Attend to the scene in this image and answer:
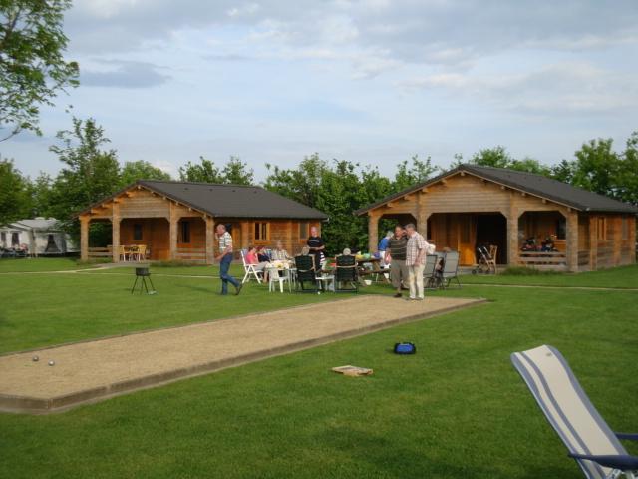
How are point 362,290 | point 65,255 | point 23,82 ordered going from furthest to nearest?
point 65,255, point 362,290, point 23,82

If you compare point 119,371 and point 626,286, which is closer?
point 119,371

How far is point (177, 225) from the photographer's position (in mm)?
41438

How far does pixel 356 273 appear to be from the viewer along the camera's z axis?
20438mm

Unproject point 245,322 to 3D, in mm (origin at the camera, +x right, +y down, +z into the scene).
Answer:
(-1251, 1421, 13680)

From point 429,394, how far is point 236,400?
1915 mm

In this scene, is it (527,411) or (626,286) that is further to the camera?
(626,286)

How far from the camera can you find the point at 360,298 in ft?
58.7

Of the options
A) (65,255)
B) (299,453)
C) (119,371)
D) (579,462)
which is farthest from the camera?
(65,255)

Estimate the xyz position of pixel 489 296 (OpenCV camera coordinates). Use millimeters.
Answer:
(4027, 1350, 18875)

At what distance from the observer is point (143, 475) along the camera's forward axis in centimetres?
560

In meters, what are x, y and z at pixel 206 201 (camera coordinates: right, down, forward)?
(-5.60, -1.92, 40.00)

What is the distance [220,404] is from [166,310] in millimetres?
8894

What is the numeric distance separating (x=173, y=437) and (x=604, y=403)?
4023 mm

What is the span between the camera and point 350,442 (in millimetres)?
6387

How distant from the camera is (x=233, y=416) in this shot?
23.6ft

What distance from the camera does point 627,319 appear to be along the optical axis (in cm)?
1398

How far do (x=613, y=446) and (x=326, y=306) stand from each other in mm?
11542

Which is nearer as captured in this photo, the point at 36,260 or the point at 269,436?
the point at 269,436

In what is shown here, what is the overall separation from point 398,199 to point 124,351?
2325 centimetres

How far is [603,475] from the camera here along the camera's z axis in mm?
4480

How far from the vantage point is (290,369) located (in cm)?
940

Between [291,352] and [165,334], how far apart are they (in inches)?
98.6
